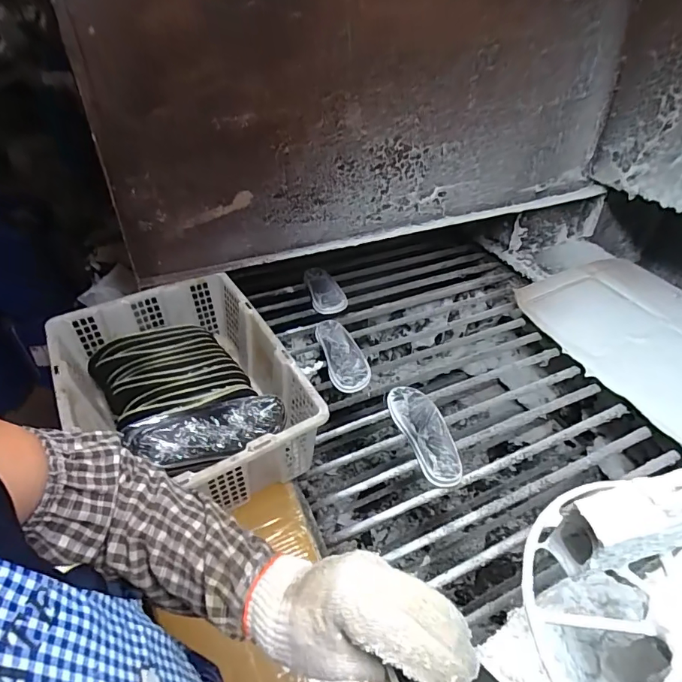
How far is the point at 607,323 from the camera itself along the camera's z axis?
1.08 metres

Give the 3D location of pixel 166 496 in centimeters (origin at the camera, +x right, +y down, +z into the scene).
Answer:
(-15.5, 13.8, 39.7)

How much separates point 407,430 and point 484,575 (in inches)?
25.25

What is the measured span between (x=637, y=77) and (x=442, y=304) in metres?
0.73

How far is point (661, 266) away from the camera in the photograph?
1.65m

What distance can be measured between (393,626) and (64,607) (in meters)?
0.20

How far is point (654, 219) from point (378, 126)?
113.1 centimetres

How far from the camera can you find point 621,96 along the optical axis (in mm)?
1174

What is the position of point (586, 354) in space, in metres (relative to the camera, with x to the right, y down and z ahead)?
(0.571, 0.032, 1.039)

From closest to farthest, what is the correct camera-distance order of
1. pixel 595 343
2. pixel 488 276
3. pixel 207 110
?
pixel 207 110
pixel 595 343
pixel 488 276

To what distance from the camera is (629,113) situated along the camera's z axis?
1.18m

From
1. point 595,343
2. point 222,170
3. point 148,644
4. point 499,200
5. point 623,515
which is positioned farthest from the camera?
point 499,200

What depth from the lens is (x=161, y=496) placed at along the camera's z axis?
39.6 cm

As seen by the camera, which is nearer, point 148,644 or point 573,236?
point 148,644

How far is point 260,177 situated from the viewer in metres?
0.91

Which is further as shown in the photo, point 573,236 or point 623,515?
point 573,236

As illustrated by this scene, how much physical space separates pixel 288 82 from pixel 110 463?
0.86 m

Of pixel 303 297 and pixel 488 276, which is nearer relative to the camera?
pixel 303 297

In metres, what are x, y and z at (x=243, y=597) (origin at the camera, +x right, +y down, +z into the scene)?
(-0.075, 0.197, 0.342)

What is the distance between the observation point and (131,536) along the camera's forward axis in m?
0.38

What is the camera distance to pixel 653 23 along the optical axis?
1.01 meters

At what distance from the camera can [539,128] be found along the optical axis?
1129 mm

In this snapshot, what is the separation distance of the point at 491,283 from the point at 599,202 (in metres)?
0.40
